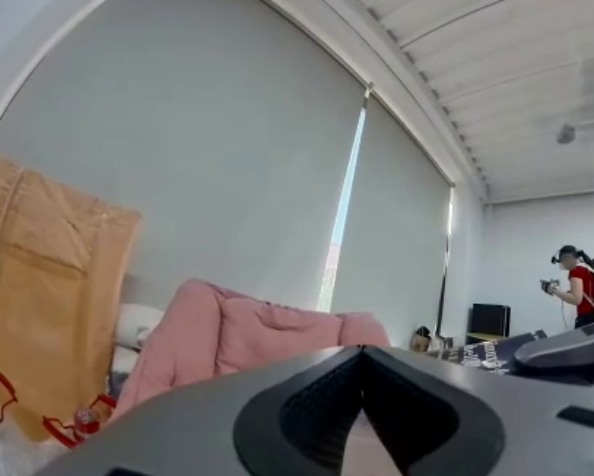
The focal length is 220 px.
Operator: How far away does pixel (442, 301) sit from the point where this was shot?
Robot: about 2.09 m
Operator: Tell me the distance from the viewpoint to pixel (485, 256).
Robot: about 2.48 m
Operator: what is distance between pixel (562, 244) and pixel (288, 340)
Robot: about 3.67 m
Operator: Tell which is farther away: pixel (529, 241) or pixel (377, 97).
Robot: pixel (529, 241)
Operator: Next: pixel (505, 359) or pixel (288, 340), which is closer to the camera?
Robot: pixel (505, 359)
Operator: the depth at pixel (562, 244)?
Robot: about 1.59 m
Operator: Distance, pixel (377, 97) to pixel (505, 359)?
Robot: about 2.07 m
